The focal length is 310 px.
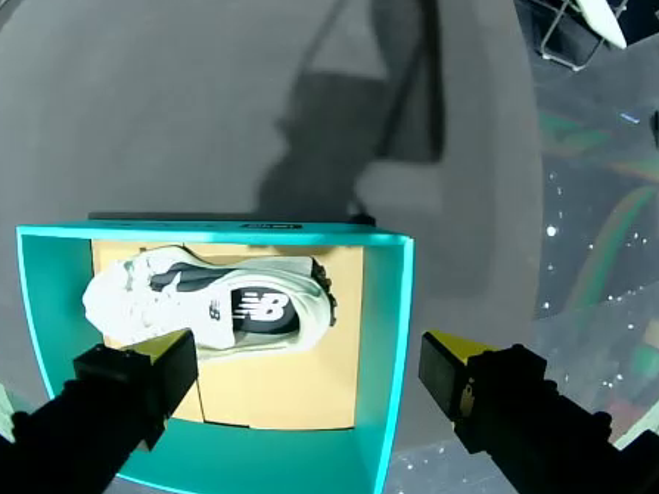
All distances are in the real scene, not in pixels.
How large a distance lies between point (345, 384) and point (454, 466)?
130.9 centimetres

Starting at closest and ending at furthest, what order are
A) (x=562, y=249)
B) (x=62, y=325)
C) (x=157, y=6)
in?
(x=62, y=325)
(x=157, y=6)
(x=562, y=249)

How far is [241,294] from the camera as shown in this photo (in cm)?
31.1

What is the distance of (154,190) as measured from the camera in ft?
1.095

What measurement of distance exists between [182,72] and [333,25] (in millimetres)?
205

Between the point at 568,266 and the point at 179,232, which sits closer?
the point at 179,232

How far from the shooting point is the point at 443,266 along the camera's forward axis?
1.254 feet

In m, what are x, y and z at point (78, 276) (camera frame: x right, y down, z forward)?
(-0.314, 0.045, 0.299)

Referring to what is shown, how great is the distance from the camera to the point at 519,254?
1.297ft

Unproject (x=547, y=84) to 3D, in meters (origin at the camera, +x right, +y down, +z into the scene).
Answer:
(1.127, -0.795, 1.141)

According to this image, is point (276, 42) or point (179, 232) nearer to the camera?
point (179, 232)

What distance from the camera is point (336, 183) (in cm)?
35.6

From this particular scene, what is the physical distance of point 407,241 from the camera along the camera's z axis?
22.8 centimetres

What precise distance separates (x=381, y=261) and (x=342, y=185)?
11.0 cm

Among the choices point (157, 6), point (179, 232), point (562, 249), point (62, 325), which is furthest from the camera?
point (562, 249)

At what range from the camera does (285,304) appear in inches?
12.33

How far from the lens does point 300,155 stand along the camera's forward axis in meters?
0.347

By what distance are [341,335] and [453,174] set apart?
246 millimetres

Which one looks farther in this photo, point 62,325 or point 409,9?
point 409,9

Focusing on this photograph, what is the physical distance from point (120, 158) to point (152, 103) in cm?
8.2

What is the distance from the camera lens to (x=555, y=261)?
121.0 cm

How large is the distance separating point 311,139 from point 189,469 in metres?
0.428

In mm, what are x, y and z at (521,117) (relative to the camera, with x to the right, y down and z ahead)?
(287, -186, 371)
